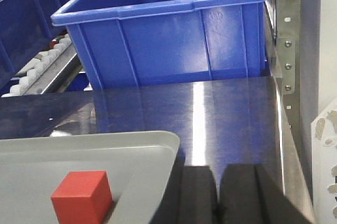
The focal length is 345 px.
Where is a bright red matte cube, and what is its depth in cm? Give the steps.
Location: (81, 199)
Endpoints: (52, 201), (111, 198)
Size in the image = √((111 - 52)² + (201 - 198)²) = 59 px
Real size ≈ 5.3 cm
Distance from the camera = focal length · real size / size in the image = 345 · 5.3 / 59 = 31.0 cm
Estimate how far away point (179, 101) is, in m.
0.541
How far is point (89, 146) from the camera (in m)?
0.427
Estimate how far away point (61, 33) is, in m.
0.995
